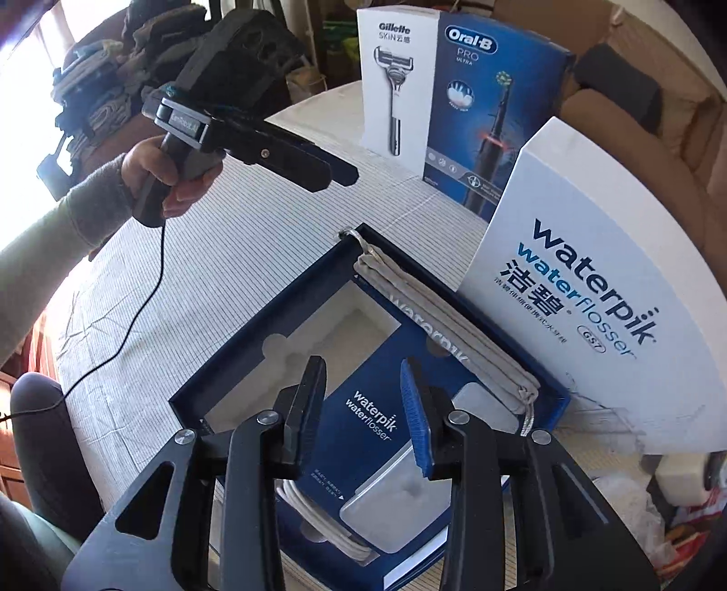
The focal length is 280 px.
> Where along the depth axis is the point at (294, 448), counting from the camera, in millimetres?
69 millimetres
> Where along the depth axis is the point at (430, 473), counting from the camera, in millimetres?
65 millimetres
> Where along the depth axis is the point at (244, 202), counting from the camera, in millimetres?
338 millimetres
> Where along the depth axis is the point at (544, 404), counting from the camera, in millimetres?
141 millimetres
